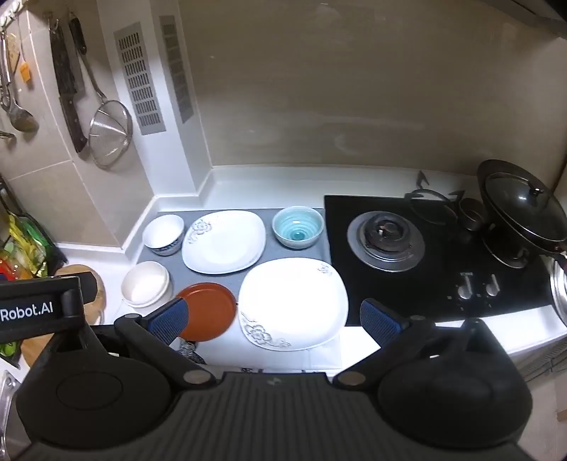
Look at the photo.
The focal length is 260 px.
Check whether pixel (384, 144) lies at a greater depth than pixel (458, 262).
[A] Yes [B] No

[A] Yes

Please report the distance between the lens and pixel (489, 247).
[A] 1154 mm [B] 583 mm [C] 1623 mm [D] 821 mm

[B] 583 mm

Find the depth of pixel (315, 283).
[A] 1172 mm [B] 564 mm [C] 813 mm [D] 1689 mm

[B] 564 mm

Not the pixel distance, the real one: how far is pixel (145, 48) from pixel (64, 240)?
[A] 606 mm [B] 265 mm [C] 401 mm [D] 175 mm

[A] 606 mm

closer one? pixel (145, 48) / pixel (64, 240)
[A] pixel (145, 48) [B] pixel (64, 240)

[A] pixel (145, 48)

